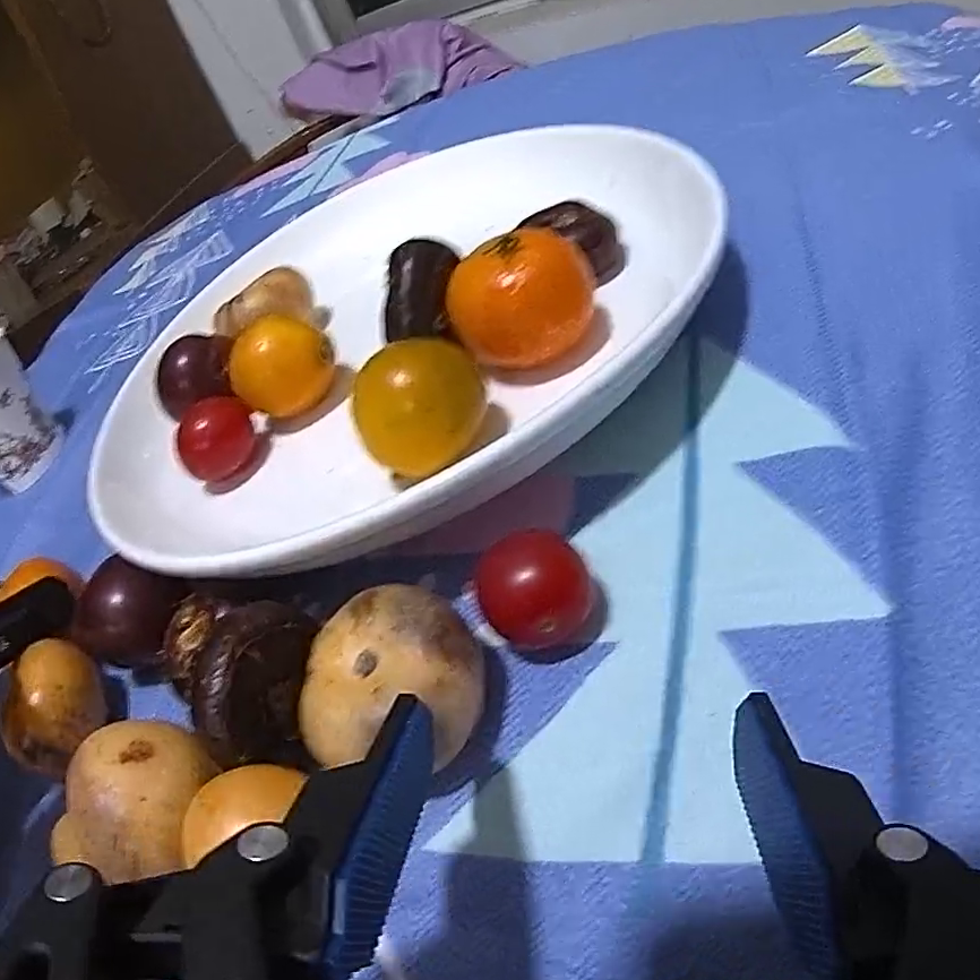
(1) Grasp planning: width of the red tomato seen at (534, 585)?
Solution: Roughly 25 mm.
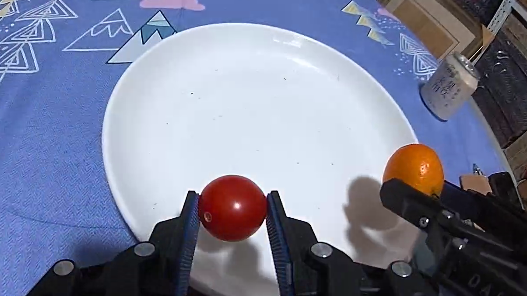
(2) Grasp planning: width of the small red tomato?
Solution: Roughly 28 mm.
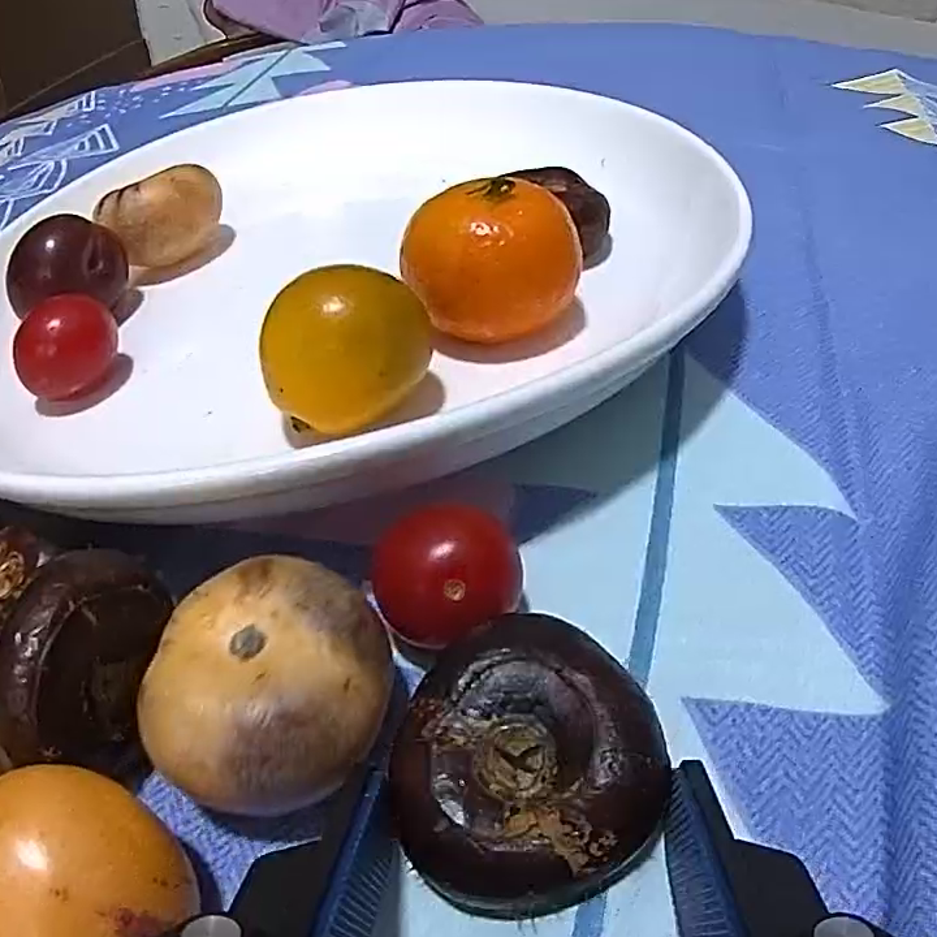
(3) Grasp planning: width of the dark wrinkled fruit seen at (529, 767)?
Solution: Roughly 42 mm.
